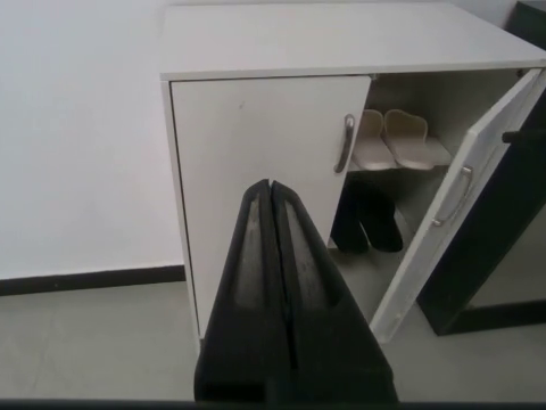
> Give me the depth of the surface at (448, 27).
Depth: 60.7cm.
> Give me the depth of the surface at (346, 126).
Depth: 50.9cm.
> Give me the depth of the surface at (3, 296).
Depth: 103.3cm.
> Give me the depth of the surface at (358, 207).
Depth: 90.9cm.
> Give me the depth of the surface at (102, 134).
Depth: 77.1cm.
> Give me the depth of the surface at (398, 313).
Depth: 94.1cm.
